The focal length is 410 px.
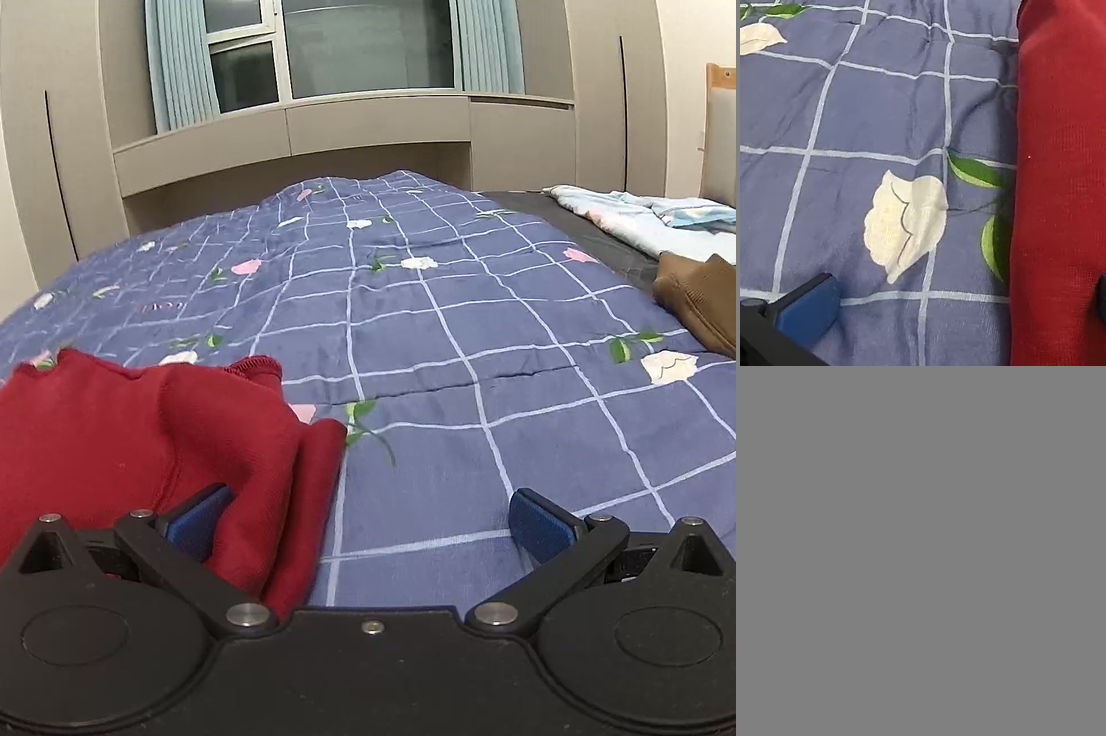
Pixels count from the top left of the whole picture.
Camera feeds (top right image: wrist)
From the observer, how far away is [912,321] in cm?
14.9

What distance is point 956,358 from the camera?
5.70 inches

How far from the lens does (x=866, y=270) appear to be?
0.517 feet

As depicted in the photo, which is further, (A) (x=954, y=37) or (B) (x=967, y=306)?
(A) (x=954, y=37)

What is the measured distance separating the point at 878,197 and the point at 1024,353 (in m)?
0.09

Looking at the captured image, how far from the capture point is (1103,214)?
5.67 inches

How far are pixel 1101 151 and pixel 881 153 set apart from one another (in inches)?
3.93

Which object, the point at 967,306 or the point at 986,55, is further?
the point at 986,55

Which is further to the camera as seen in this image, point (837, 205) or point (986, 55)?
point (986, 55)

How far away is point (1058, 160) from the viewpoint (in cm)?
15.9

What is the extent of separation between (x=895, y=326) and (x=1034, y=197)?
0.242 ft

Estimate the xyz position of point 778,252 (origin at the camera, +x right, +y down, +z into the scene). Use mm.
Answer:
(-59, 28, 156)

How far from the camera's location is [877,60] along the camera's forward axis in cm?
23.5

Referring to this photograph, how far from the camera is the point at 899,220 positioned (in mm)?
173

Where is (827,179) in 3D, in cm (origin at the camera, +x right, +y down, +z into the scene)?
(-4.3, -0.2, 17.9)

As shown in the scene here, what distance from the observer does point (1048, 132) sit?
170mm

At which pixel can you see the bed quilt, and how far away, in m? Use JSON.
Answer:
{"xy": [744, 107], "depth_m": 0.198}

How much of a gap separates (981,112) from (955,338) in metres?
0.12
